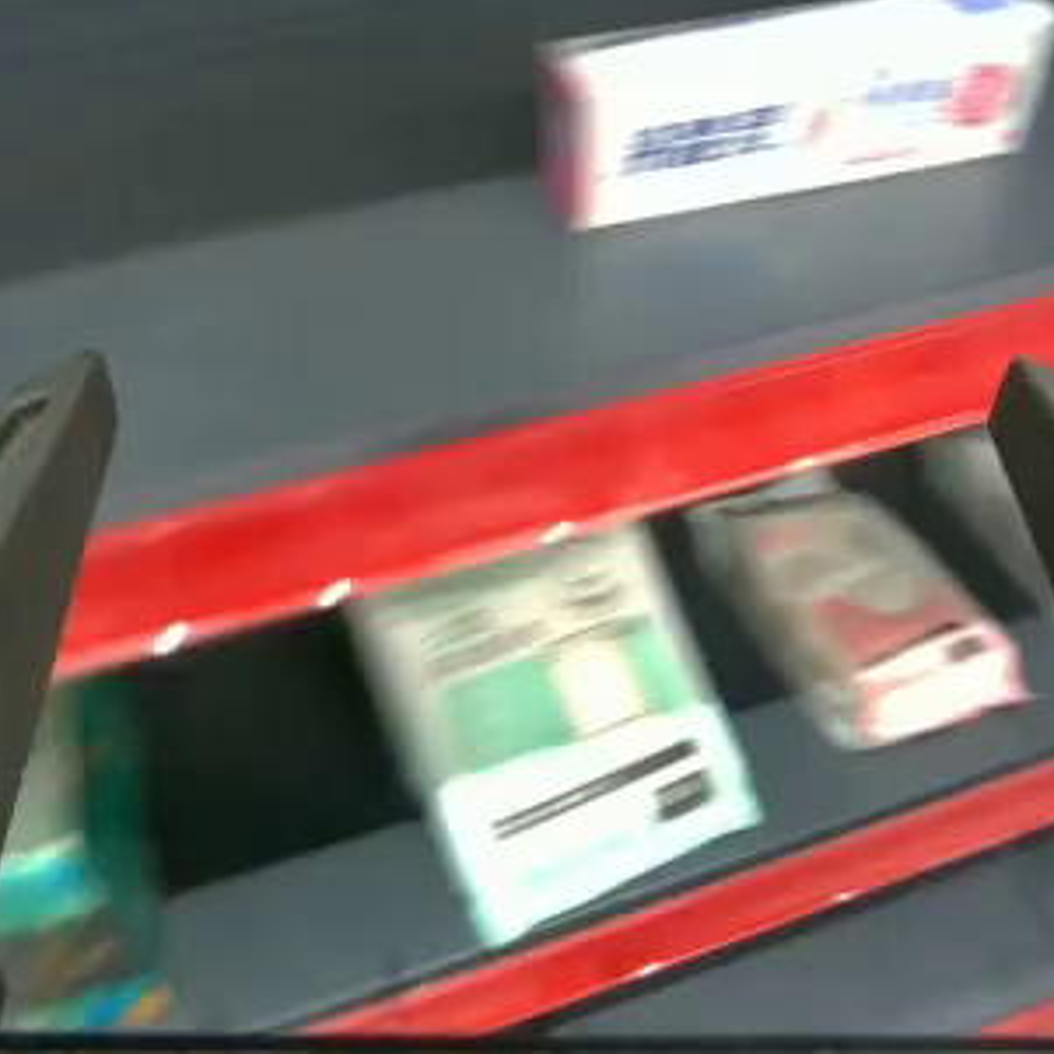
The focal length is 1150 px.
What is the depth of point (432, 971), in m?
0.644
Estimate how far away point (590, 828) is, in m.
0.663
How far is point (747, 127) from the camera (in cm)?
42.0
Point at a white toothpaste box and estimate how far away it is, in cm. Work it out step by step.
Position in the image: (863, 89)
Edges: (792, 7), (818, 184)
Apparent size = √((818 - 792)² + (184 - 7)²) = 179 px
Real size ≈ 6.5 cm
Depth = focal length × real size / apparent size = 1150 × 6.5 / 179 = 41.8 cm
